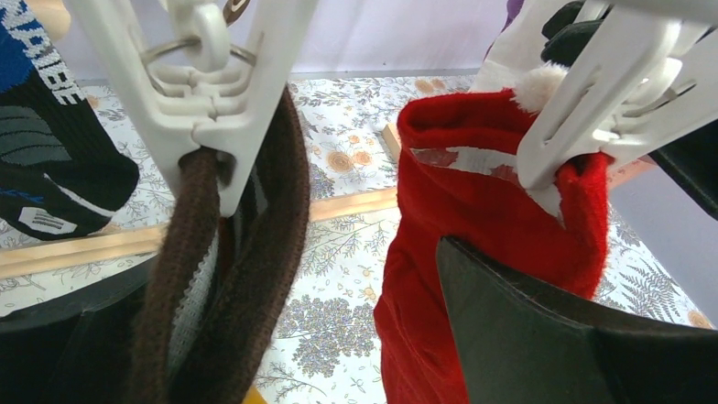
Right or left: which way to slide the gripper toward the white clip @ (657, 81)? Reply in plain English.
Answer:
From what I can see, right.
Please say if the red sock is on the left or right of the tool. Reply in plain English.
Answer:
Should be right.
